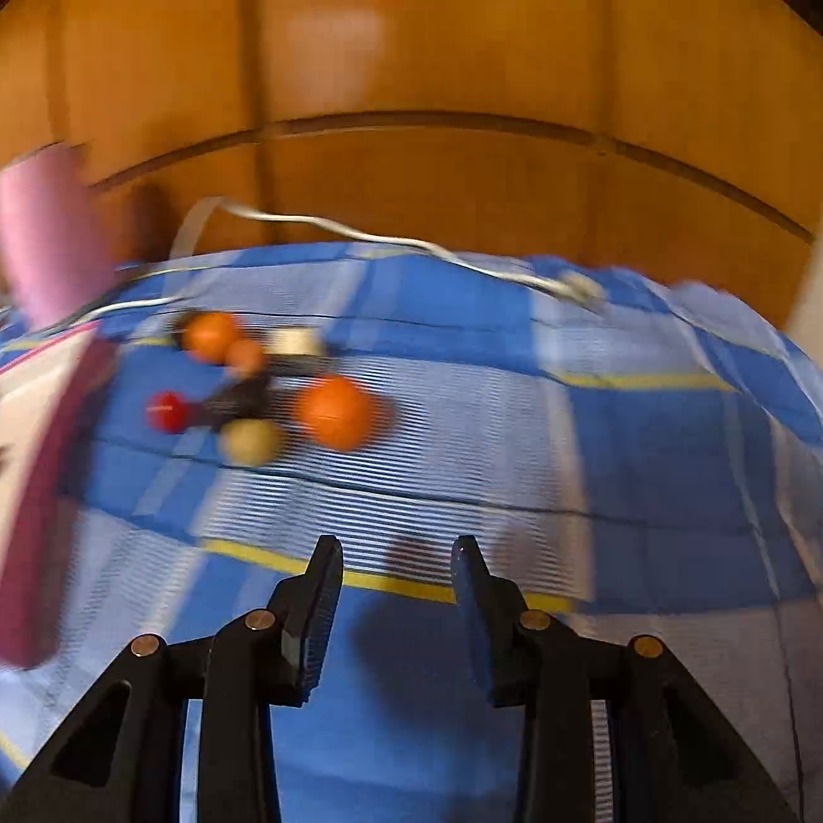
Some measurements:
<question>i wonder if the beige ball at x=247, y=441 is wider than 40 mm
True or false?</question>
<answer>false</answer>
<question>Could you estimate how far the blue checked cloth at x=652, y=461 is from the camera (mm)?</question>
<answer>193 mm</answer>
